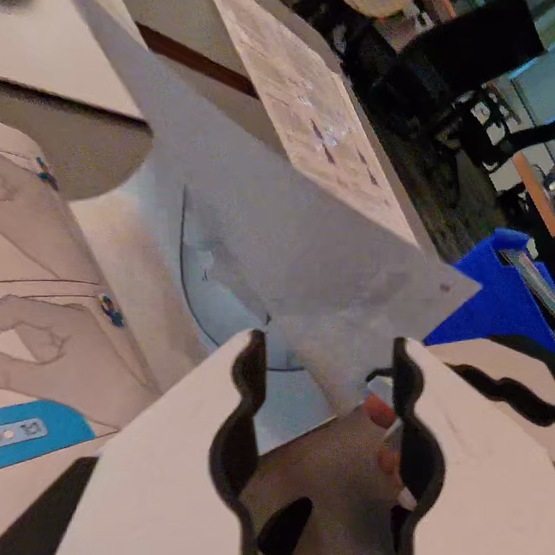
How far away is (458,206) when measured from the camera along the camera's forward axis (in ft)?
15.522

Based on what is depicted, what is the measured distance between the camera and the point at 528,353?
0.230 m

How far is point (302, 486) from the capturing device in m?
0.274

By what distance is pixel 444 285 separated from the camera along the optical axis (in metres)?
0.160

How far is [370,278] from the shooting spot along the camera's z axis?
163mm

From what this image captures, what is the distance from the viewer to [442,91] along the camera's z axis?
2657mm

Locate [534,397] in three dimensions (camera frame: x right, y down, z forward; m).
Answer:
(0.100, 0.046, 0.210)

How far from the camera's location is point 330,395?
0.205m

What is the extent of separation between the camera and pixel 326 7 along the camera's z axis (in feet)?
10.815

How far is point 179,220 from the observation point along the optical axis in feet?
1.049
